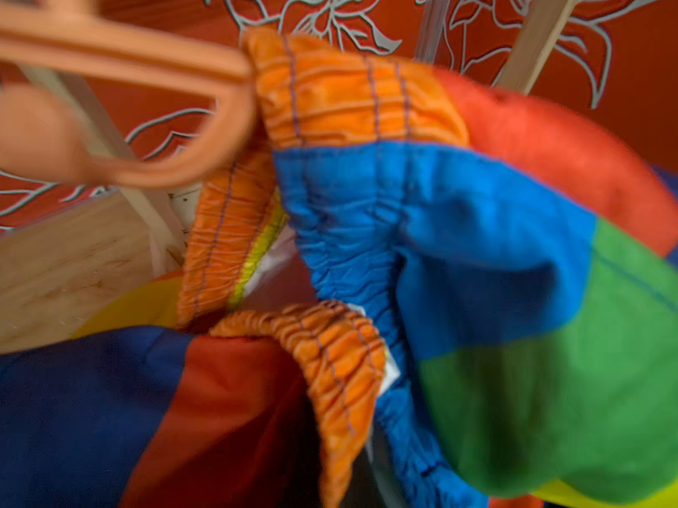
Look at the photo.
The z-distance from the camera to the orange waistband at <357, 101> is 5.7 cm.
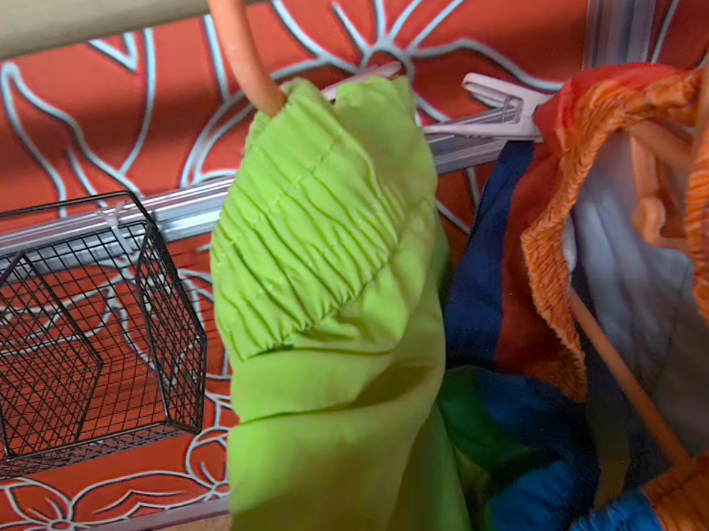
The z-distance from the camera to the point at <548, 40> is 40.5 cm.
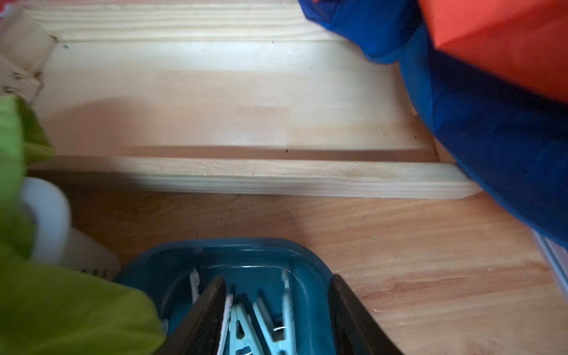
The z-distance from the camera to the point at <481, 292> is 18.2 cm.
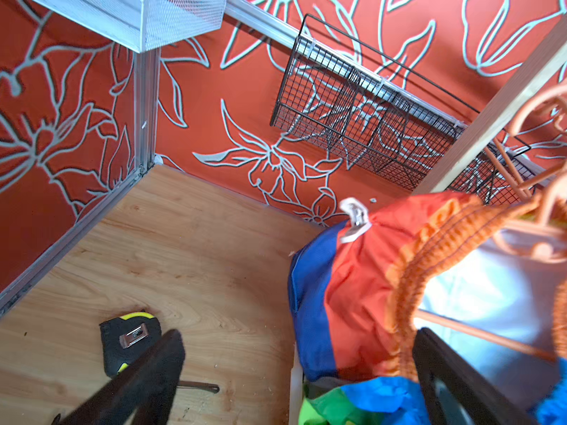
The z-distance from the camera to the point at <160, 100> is 55.8 cm.
